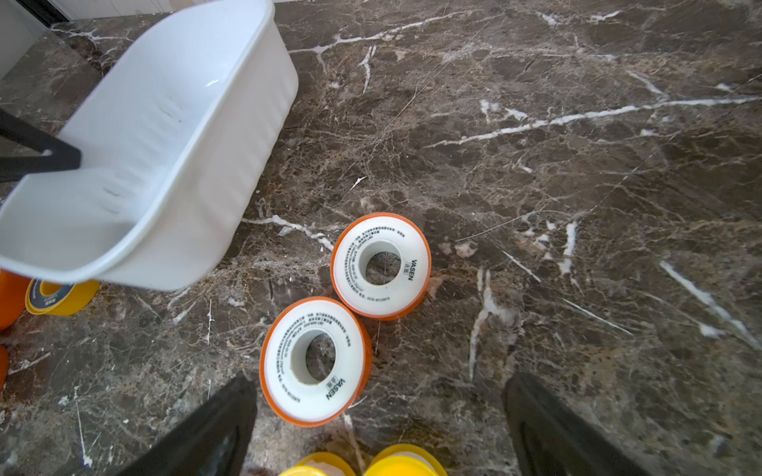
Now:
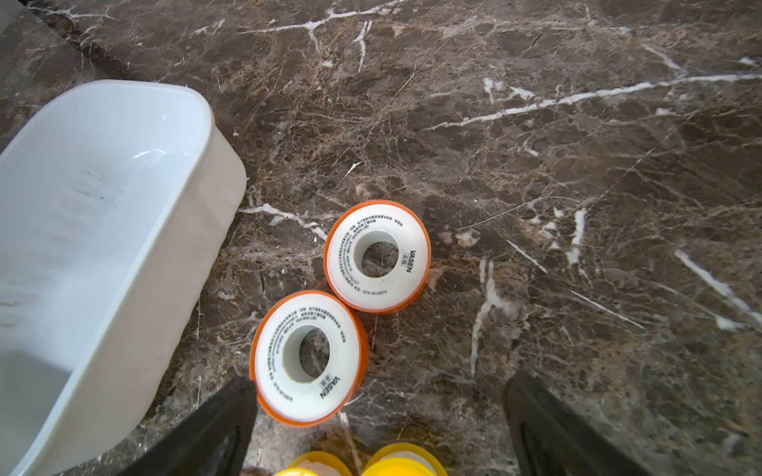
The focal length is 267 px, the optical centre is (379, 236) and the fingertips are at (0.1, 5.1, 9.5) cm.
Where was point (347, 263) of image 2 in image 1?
[352, 271]
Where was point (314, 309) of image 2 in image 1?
[320, 315]
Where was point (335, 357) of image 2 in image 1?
[341, 360]
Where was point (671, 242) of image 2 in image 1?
[656, 254]
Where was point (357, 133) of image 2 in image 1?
[362, 149]
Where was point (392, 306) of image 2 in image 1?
[395, 311]
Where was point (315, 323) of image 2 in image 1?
[322, 328]
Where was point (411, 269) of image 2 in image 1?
[412, 277]
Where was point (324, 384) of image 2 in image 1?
[330, 385]
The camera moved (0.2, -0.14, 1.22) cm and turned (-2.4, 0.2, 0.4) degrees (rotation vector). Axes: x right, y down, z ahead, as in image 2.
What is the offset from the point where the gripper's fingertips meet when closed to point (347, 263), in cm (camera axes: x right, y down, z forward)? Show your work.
Match in image 1: (352, 271)
Lens distortion: small
Corrected for the turn = (352, 271) rotated by (2.4, -0.2, -0.4) degrees = (351, 260)
Disparity in x = 351 - 347 = 4 px, too small to triangulate
Depth by eye ≈ 17.8 cm
Right of the camera = (x - centre x) × depth / focal length = (347 - 379) × 17.8 / 267 = -2.1 cm
Down from the camera = (y - centre y) × depth / focal length = (263 - 236) × 17.8 / 267 = 1.8 cm
Offset = (right, down, depth) - fingertips = (-2.1, 1.8, 17.8) - (0.1, 5.1, 9.5) = (-2.2, -3.3, 8.3) cm
Is that point where the fingertips would close? no
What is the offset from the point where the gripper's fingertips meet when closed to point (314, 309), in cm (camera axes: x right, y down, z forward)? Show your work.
Match in image 1: (320, 315)
Lens distortion: small
Corrected for the turn = (320, 315) rotated by (2.4, -0.2, -0.4) degrees = (320, 303)
Disparity in x = 320 - 314 = 6 px, too small to triangulate
Depth by eye ≈ 17.3 cm
Right of the camera ≈ -4.2 cm
Down from the camera ≈ 4.5 cm
Offset = (right, down, depth) - fingertips = (-4.2, 4.5, 17.3) - (0.1, 5.1, 9.5) = (-4.3, -0.6, 7.8) cm
Is that point where the fingertips would close? no
